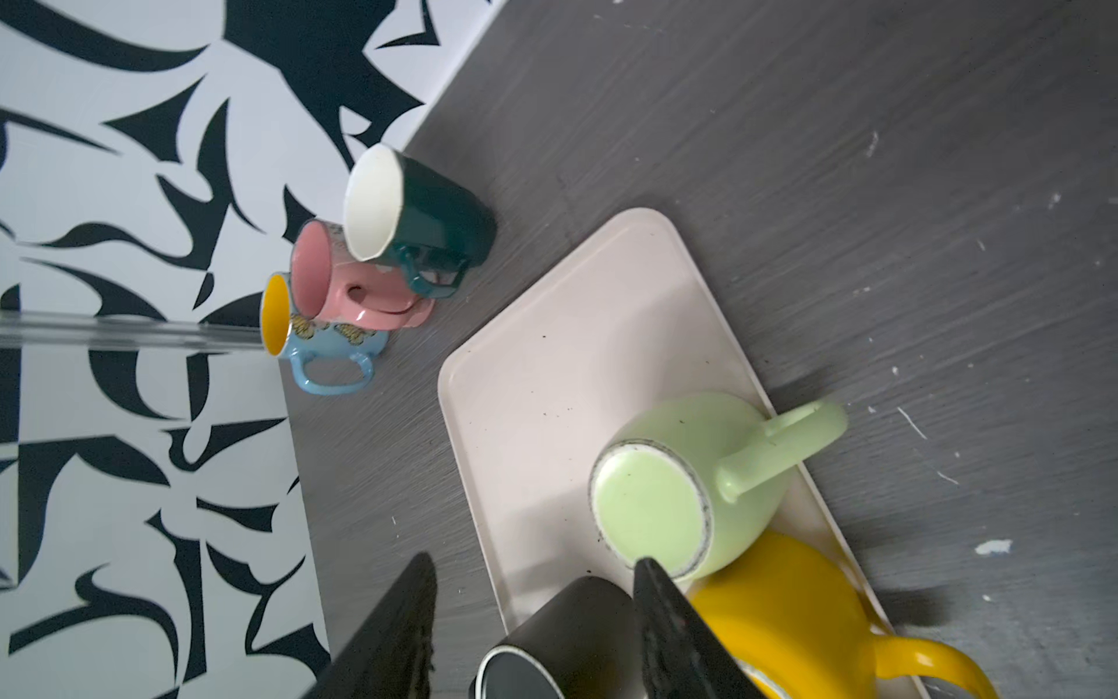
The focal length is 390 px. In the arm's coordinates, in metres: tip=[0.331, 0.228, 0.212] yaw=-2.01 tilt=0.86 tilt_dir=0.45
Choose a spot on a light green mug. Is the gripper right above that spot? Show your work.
Light green mug: pixel (654, 509)
Going straight down, the gripper lands at: (677, 486)
Offset right in the picture ~ -0.010 m
Offset up in the picture ~ -0.011 m
Picture right, in the arm's axes = (cos(yaw), sin(yaw)) = (cos(-2.01), sin(-2.01)) = (-0.425, -0.905)
Picture up, in the arm's axes = (-sin(yaw), cos(yaw)) = (0.905, -0.425)
Move = offset right * picture right + offset up * picture up = -0.010 * (-0.425, -0.905) + (-0.011) * (0.905, -0.425) = (-0.006, 0.014) m
New position = tip + move = (0.331, 0.228) + (-0.006, 0.014) = (0.325, 0.242) m
Distance to move = sqrt((-0.006)**2 + 0.014**2) = 0.015 m
Lined up (within 0.02 m)? 0.015 < 0.02, so yes
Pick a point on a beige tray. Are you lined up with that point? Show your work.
Beige tray: pixel (575, 364)
Going straight down, the gripper lands at: (677, 486)
Offset right in the picture ~ -0.121 m
Offset up in the picture ~ 0.048 m
Picture right, in the arm's axes = (cos(yaw), sin(yaw)) = (cos(-2.01), sin(-2.01)) = (-0.425, -0.905)
Picture up, in the arm's axes = (-sin(yaw), cos(yaw)) = (0.905, -0.425)
Move = offset right * picture right + offset up * picture up = -0.121 * (-0.425, -0.905) + 0.048 * (0.905, -0.425) = (0.095, 0.089) m
New position = tip + move = (0.331, 0.228) + (0.095, 0.089) = (0.426, 0.317) m
Distance to move = sqrt(0.095**2 + 0.089**2) = 0.130 m
Lined up (within 0.02 m)? 0.130 >= 0.02, so no
